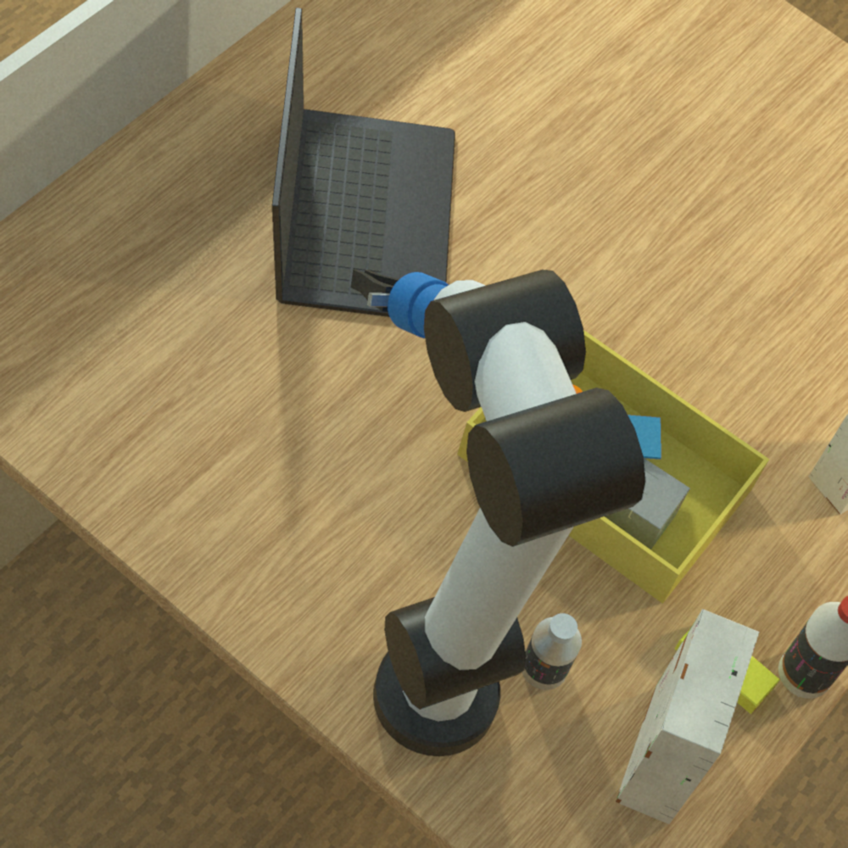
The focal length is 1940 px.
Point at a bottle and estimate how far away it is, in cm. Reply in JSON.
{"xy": [552, 651], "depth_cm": 209.8}
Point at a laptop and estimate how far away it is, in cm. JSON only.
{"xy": [355, 199], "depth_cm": 246.7}
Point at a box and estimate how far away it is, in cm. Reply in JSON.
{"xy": [688, 716], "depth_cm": 194.4}
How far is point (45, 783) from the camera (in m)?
2.940
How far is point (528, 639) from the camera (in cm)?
219.7
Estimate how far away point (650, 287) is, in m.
2.476
